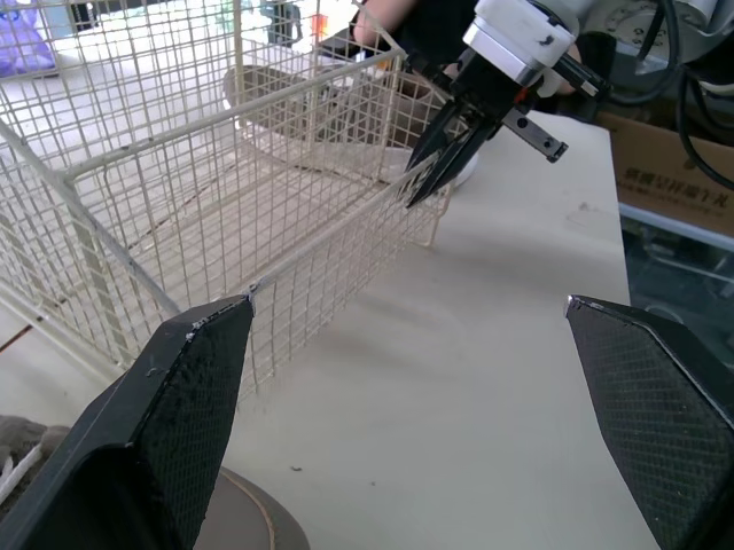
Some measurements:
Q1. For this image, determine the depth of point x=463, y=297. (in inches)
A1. roughly 13.6 inches

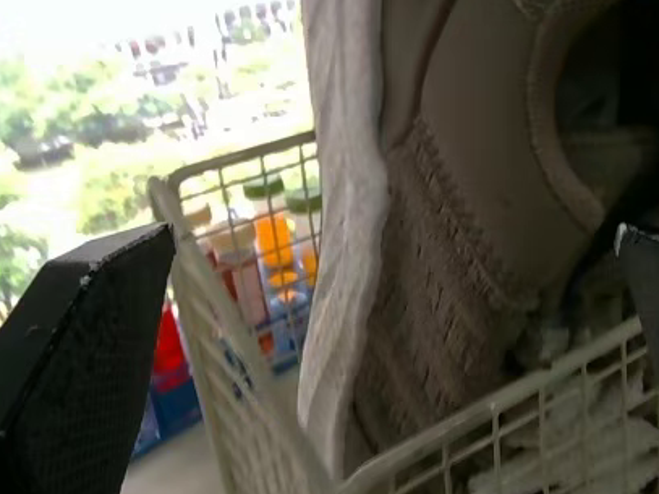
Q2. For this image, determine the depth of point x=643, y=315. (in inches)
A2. roughly 3.9 inches

